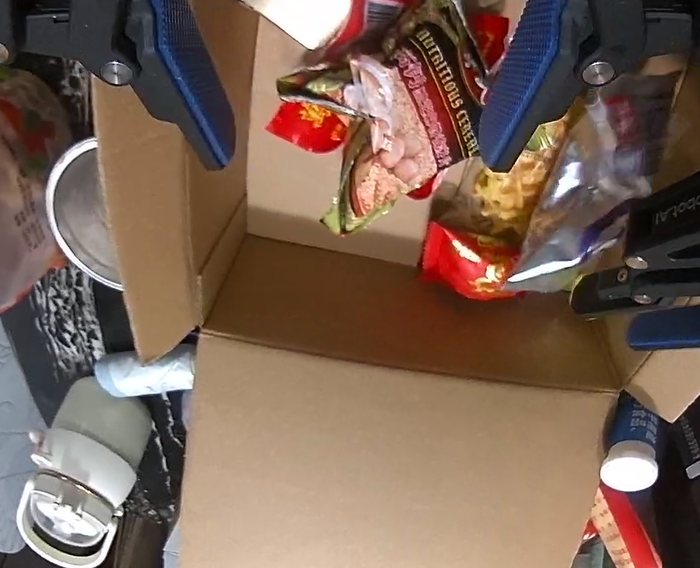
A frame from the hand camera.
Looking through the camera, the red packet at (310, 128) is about 18.7cm away.
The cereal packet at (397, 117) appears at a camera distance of 14.0cm.
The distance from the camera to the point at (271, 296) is 23.6cm.
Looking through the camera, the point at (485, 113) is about 11.1cm away.
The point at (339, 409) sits 21.0cm from the camera.
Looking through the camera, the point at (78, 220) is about 23.0cm away.
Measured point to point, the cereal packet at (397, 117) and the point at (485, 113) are 3.6cm apart.
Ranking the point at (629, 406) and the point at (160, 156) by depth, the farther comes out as the point at (629, 406).
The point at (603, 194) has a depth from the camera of 16.6cm.
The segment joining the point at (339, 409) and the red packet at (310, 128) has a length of 13.0cm.
